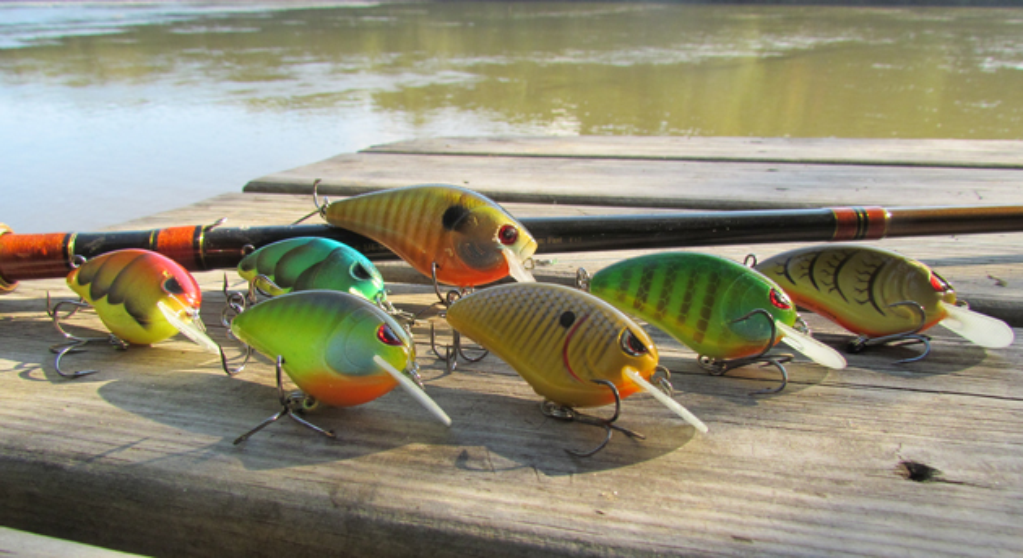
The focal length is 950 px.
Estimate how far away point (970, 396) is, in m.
0.250
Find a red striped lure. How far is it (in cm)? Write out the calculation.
Location: (877, 296)
Edge pixels: (760, 263), (1010, 334)
Size in pixels = sqrt((1010 - 760)^2 + (334 - 263)^2) = 260 px
True size: about 7.3 cm
Distance from the camera = focal length * true size / size in pixels = 950 * 7.3 / 260 = 26.7 cm
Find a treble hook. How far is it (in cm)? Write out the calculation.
Location: (591, 419)
Edge pixels: (541, 411), (645, 437)
Size in pixels = sqrt((645 - 541)^2 + (437 - 411)^2) = 107 px
True size: about 2.7 cm
Distance from the camera = focal length * true size / size in pixels = 950 * 2.7 / 107 = 24.0 cm
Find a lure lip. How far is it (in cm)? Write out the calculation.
Location: (664, 399)
Edge pixels: (624, 369), (707, 432)
Size in pixels = sqrt((707 - 624)^2 + (432 - 369)^2) = 104 px
True size: about 2.3 cm
Distance from the camera = focal length * true size / size in pixels = 950 * 2.3 / 104 = 21.0 cm
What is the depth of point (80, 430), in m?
0.238
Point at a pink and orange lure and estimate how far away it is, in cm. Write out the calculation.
Location: (440, 232)
Edge pixels: (325, 205), (531, 255)
Size in pixels = sqrt((531 - 325)^2 + (255 - 205)^2) = 212 px
True size: about 6.6 cm
Distance from the camera = focal length * true size / size in pixels = 950 * 6.6 / 212 = 29.6 cm
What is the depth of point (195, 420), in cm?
24.0
